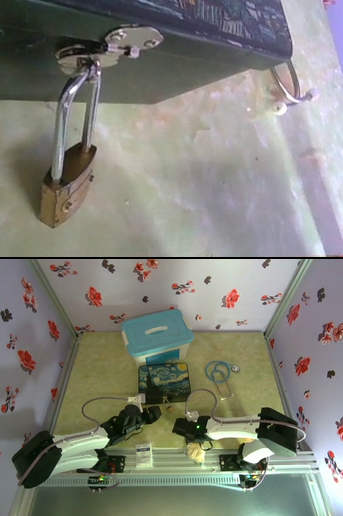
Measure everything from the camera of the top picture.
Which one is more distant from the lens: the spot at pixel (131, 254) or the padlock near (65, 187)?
The spot at pixel (131, 254).
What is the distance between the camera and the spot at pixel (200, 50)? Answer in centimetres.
16.5 centimetres.
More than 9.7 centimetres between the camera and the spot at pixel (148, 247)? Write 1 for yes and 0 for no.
1
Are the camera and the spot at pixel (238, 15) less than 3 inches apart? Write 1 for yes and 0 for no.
0
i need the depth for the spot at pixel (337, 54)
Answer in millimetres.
739 millimetres.
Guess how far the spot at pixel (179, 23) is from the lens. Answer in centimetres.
14.1 centimetres.
